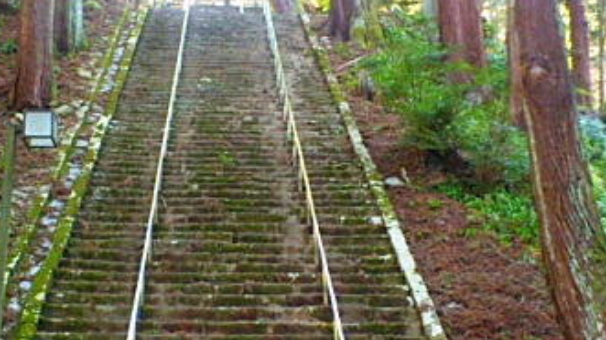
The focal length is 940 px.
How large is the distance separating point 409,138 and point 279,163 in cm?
216

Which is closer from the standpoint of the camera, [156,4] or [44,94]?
[44,94]

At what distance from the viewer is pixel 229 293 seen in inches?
438

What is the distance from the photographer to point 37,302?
10.4 m

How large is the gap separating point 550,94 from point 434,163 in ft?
21.7

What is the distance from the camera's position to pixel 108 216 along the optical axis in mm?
13039

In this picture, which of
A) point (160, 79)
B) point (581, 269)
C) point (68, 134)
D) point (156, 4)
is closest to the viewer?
point (581, 269)

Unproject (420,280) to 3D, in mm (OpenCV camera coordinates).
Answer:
(1410, 1336, 11285)

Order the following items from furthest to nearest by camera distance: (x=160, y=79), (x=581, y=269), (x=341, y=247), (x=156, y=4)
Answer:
(x=156, y=4) > (x=160, y=79) > (x=341, y=247) > (x=581, y=269)

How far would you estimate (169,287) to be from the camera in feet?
36.7

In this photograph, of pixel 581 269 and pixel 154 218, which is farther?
pixel 154 218

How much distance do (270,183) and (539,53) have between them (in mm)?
6688

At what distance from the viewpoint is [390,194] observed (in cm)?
1412

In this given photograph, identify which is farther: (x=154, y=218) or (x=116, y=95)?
(x=116, y=95)

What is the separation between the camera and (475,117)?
583 inches

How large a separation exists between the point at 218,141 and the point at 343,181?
2.80m

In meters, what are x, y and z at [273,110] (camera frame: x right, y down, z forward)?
(-0.57, -1.14, 18.03)

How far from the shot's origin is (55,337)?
32.5 feet

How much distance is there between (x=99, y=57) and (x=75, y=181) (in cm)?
732

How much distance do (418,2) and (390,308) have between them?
20.4m

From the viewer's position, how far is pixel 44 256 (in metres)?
11.6

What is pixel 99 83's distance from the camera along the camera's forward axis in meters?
18.6

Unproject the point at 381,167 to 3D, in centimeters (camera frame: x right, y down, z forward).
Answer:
(126, -4, 1507)
